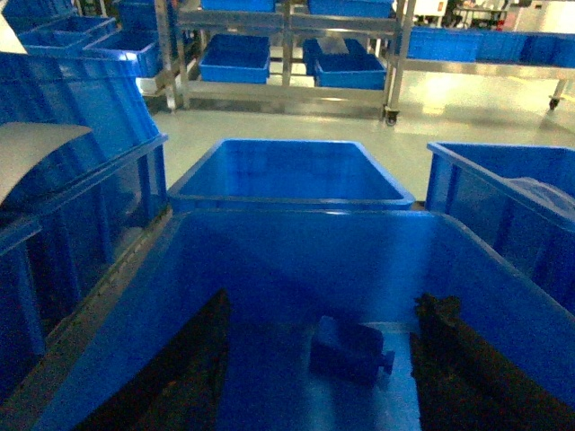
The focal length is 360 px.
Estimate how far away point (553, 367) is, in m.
0.26
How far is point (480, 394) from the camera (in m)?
0.07
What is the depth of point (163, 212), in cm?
79.2
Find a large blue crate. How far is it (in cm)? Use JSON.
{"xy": [243, 174], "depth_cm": 86.0}
